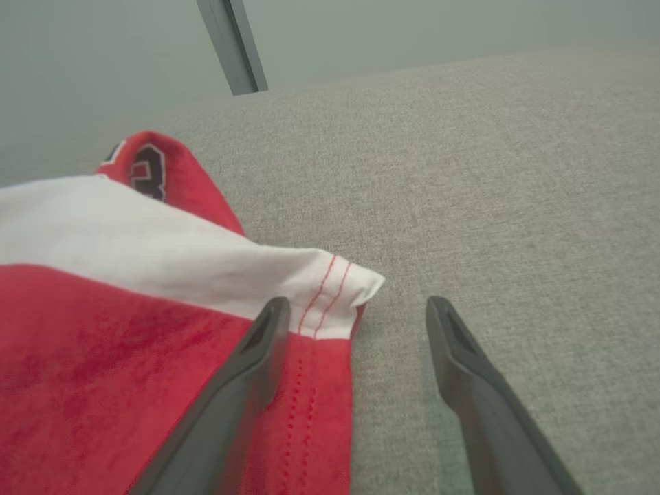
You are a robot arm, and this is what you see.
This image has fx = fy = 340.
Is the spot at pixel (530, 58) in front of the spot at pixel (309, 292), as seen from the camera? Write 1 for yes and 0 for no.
0
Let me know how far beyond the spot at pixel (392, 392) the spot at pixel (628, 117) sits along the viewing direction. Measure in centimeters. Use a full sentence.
The depth gap between the spot at pixel (392, 392) and the farther spot at pixel (628, 117) is 8.2 cm.
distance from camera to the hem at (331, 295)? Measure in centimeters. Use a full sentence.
The distance between the lens and the hem at (331, 295) is 10.8 cm.
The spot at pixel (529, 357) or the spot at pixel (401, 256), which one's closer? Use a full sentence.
Weighing the spot at pixel (401, 256) against the spot at pixel (529, 357) for camera distance, the nearer is the spot at pixel (529, 357).
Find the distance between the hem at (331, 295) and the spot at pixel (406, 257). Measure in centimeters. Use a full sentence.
The 3D distance between the hem at (331, 295) and the spot at pixel (406, 257) comes to 4.6 cm.
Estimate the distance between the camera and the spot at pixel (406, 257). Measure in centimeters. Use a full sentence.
Judging by eye, the spot at pixel (406, 257) is 14.0 cm from the camera.
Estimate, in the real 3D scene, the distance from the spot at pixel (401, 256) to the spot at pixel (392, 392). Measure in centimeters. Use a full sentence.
The spot at pixel (401, 256) and the spot at pixel (392, 392) are 5.7 cm apart.
